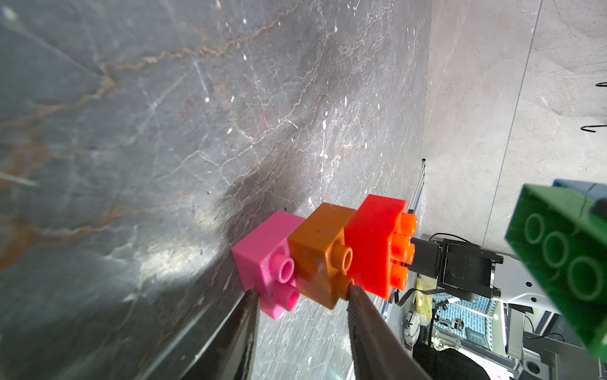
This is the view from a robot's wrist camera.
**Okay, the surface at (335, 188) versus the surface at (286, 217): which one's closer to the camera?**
surface at (286, 217)

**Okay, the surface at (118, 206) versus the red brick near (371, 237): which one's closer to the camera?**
surface at (118, 206)

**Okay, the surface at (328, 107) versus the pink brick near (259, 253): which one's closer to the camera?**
pink brick near (259, 253)

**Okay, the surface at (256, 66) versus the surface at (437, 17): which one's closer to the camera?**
surface at (256, 66)

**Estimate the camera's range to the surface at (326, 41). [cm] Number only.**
12.7

